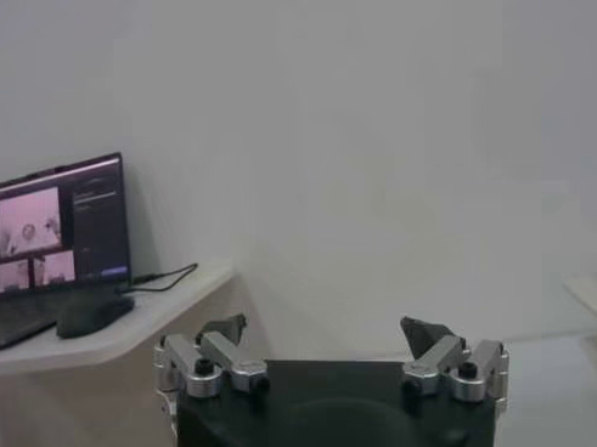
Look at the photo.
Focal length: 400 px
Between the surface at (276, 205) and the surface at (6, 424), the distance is 34.3 inches.
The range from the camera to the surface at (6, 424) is 38.2 inches.
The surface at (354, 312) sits 28.4 inches from the camera.
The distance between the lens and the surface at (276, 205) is 28.9 inches.
